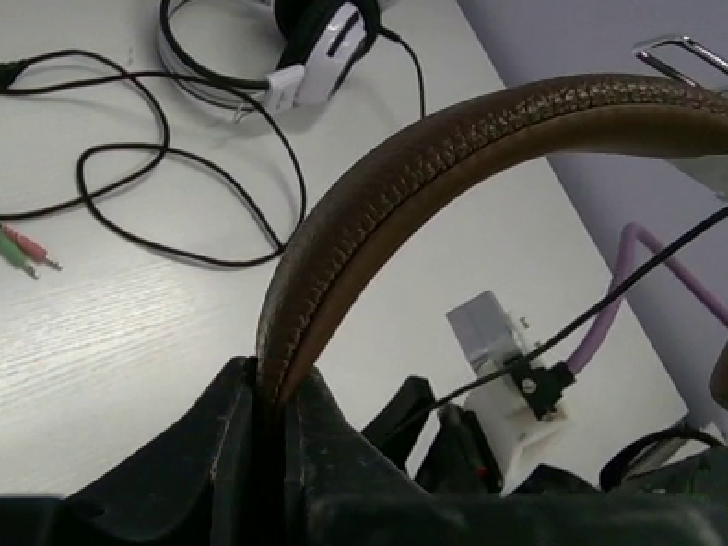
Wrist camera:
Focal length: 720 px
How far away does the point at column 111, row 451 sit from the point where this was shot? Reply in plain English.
Approximately 45.8 cm.

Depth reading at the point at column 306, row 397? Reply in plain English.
11.6 cm from the camera.

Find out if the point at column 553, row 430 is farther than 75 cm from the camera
no

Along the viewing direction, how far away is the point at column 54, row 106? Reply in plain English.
Approximately 53.6 cm.

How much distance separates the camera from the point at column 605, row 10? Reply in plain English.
The camera is 78.4 cm from the point at column 605, row 10.

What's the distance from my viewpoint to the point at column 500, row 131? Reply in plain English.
12.1 cm or so.

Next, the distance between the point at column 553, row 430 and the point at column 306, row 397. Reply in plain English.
It's about 21.4 cm.

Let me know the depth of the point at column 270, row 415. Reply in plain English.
11.7 cm.

